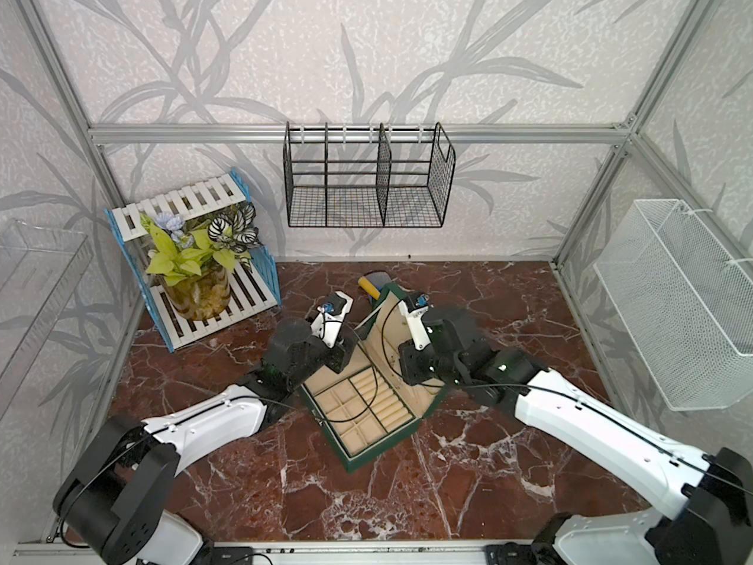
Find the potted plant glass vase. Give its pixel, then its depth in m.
(194, 261), 0.881 m
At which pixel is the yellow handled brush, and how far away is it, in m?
(372, 282), 1.154 m
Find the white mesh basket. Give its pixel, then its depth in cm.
(707, 338), 64.3 cm
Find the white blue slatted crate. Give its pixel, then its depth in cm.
(254, 288), 114.2 cm
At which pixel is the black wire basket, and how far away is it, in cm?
(335, 176), 108.1 cm
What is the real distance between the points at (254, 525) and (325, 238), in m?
0.730
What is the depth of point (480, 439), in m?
0.902
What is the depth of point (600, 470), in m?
0.866
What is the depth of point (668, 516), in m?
0.439
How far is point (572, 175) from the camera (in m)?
1.076
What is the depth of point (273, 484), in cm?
84.5
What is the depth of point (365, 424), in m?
0.876
